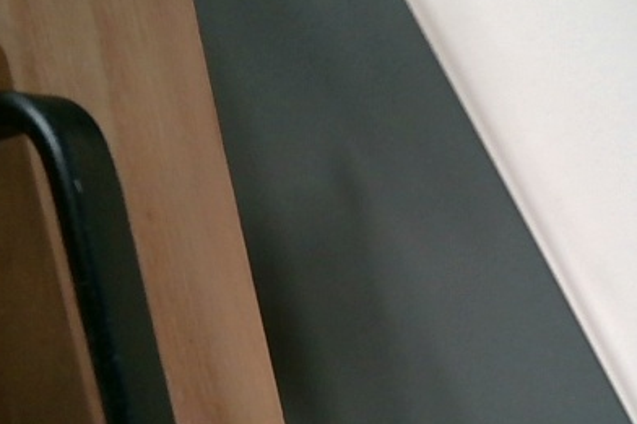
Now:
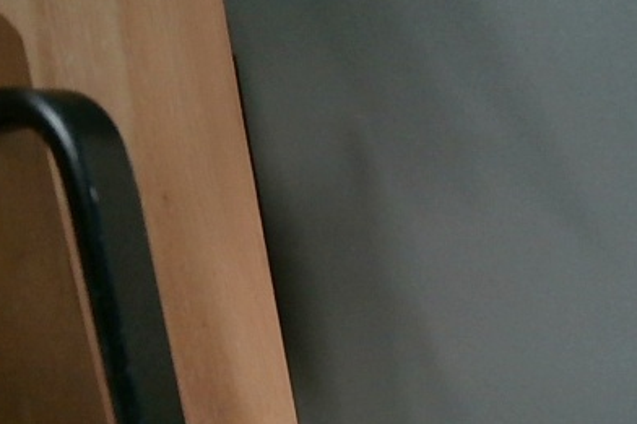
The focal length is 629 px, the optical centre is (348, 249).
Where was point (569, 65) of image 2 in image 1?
[381, 126]
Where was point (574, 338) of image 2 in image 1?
[412, 372]
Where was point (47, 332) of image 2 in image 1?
moved
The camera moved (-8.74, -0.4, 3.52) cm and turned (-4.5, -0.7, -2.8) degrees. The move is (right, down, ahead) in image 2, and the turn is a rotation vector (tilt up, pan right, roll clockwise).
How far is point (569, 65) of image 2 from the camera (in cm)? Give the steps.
In image 1: (381, 126)
Lens distortion: small
With the camera's turn undone = (381, 126) rotated by (4.5, 0.7, 2.8) degrees = (397, 76)
Shift in x = 397 - 569 = -172 px
Pixels from centre = 397 - 348 = 49 px
Depth = (focal length × move right - pixels from centre × move ahead) / shift = (629 × (-8.74) - 49 × 3.52) / (-172) = (-5497.46 - 172.48) / (-172) = -5669.94 / (-172) = 33.0 cm
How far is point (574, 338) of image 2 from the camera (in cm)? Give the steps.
In image 1: (412, 372)
Lens distortion: small
With the camera's turn undone = (412, 372) rotated by (4.5, 0.7, 2.8) degrees = (414, 325)
Shift in x = 414 - 574 = -160 px
Pixels from centre = 414 - 348 = 66 px
Depth = (focal length × move right - pixels from centre × move ahead) / shift = (629 × (-8.74) - 66 × 3.52) / (-160) = (-5497.46 - 232.32) / (-160) = -5729.78 / (-160) = 35.8 cm
